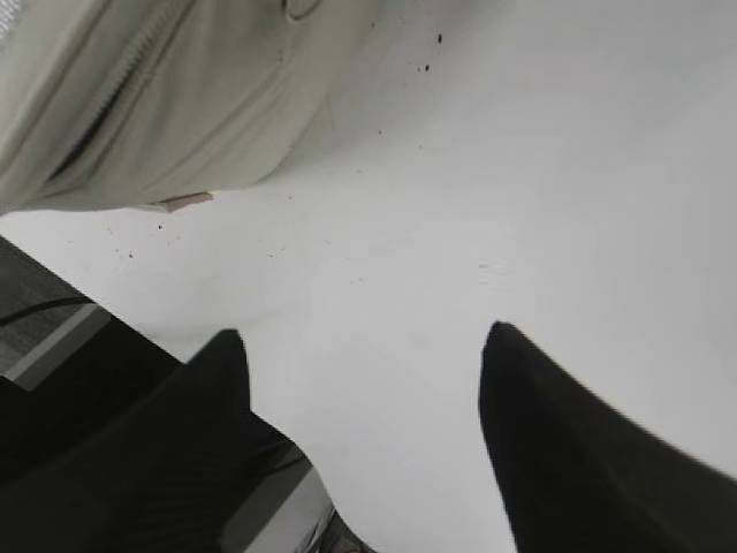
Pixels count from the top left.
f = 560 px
<question>Is it more than 40 cm from the camera to pixel 403,113? Return a boolean.</question>
<answer>False</answer>
<question>Estimate how far pixel 390,19 lies from pixel 413,209 in the physical scene. [cm] Round it.</question>
<answer>8</answer>
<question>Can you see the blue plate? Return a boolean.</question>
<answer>False</answer>
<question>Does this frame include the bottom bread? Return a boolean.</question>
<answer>False</answer>
<question>At which pixel can you see the bag, and how far away, in cm?</question>
<answer>151,104, 14 cm</answer>
